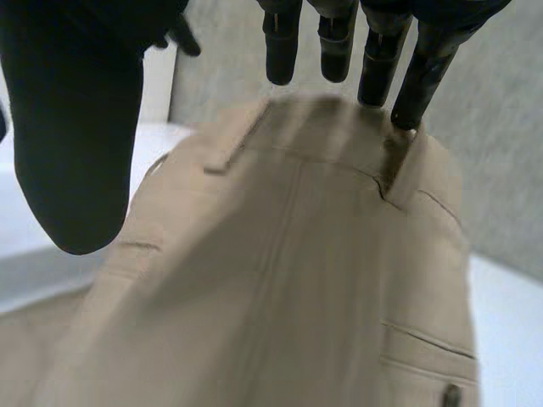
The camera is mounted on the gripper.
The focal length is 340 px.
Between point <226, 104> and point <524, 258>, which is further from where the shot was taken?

point <226, 104>

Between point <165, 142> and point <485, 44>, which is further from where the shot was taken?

point <165, 142>

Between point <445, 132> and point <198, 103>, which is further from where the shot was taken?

point <198, 103>

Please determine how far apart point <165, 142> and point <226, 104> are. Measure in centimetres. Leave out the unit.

18.7

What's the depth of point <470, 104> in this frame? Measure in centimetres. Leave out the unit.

57.0

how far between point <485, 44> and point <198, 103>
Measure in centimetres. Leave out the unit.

66.2

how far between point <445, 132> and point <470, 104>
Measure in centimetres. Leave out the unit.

5.8

